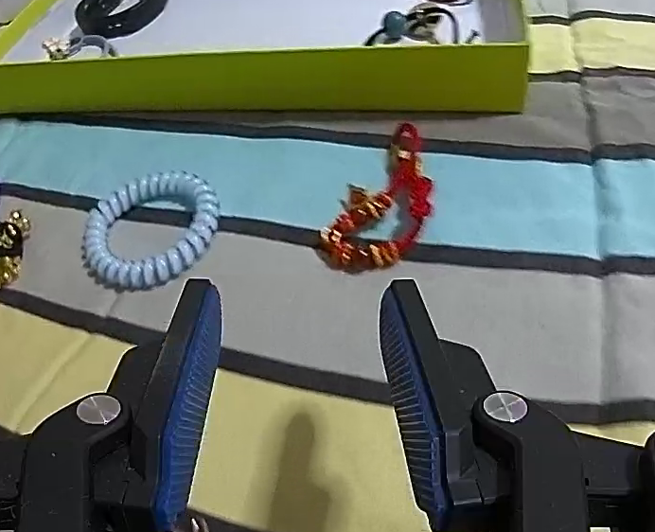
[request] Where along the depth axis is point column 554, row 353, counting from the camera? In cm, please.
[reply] ~16.4cm
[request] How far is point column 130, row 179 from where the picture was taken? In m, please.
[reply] ~0.234m
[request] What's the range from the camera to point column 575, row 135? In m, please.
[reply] ~0.213m
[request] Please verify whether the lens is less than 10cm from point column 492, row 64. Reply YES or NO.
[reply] NO
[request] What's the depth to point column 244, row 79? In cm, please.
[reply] ~23.2cm
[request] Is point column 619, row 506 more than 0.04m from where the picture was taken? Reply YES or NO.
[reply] YES
